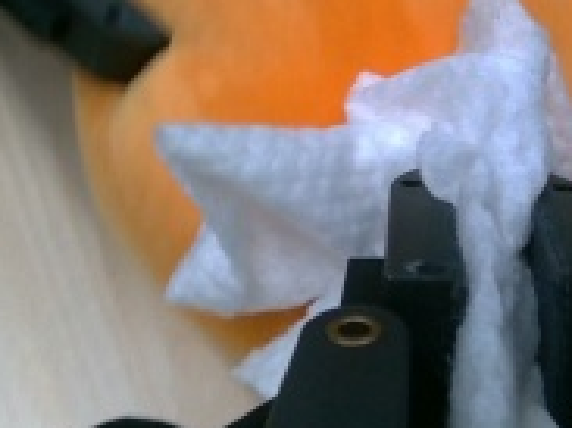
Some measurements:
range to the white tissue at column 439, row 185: 9 cm.
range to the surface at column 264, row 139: 10 cm.
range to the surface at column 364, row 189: 11 cm.
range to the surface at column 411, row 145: 11 cm.
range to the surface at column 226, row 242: 11 cm.
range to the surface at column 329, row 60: 12 cm.
